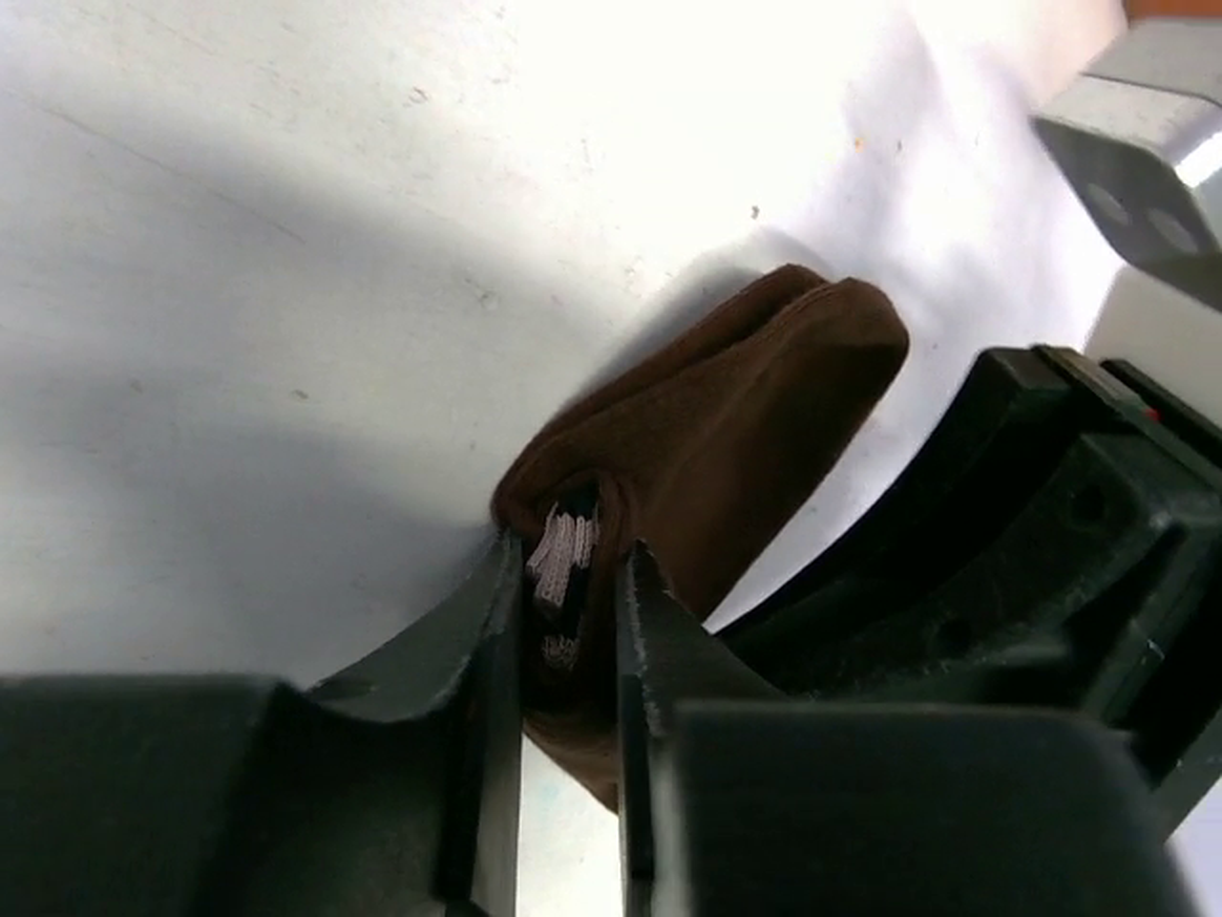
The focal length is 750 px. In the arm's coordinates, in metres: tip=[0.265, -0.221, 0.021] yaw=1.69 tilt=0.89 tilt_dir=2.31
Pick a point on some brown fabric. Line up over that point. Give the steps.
Brown fabric: pixel (715, 438)
Spot straight below the gripper: (578, 552)
Offset right in the picture ≈ 0.043 m
Offset up in the picture ≈ 0.012 m
Picture right, in the arm's axes = (cos(yaw), sin(yaw)) = (cos(1.69), sin(1.69)) = (-0.119, 0.993)
Picture up, in the arm's axes = (-sin(yaw), cos(yaw)) = (-0.993, -0.119)
Move = offset right × picture right + offset up × picture up = 0.043 × (-0.119, 0.993) + 0.012 × (-0.993, -0.119) = (-0.017, 0.041) m
New position = tip + move = (0.265, -0.221) + (-0.017, 0.041) = (0.248, -0.180) m
Distance to move = √((-0.017)² + 0.041²) = 0.044 m
Lined up already (within 0.02 m)? 0.044 ≥ 0.02, so no
